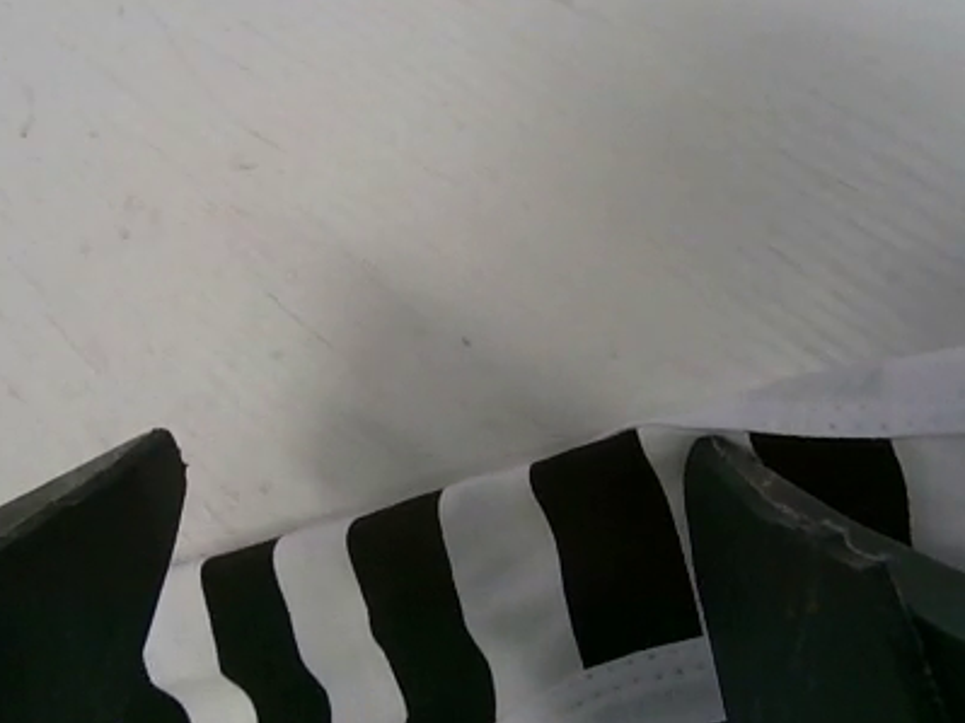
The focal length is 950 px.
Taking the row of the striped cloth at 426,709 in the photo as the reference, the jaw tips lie above it.
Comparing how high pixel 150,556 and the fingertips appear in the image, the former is lower.
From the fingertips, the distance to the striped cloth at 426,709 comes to 6 centimeters.
